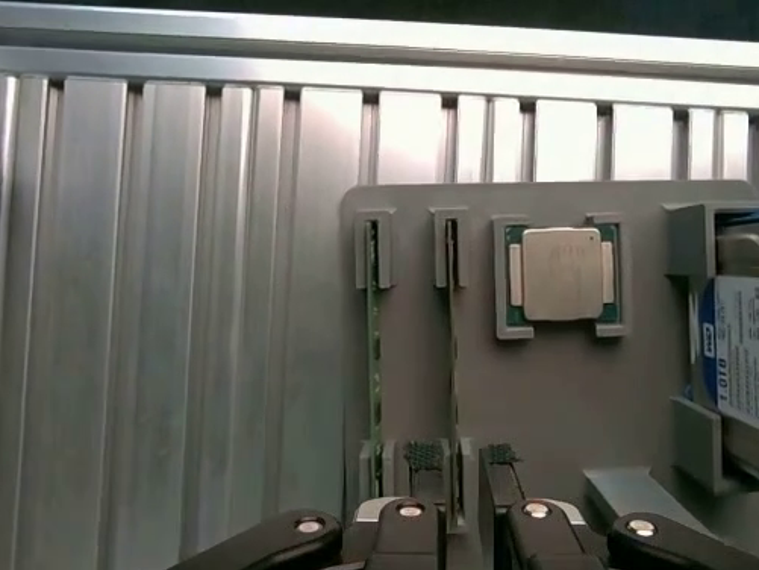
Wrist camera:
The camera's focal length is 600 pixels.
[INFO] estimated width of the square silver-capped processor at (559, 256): 37 millimetres.
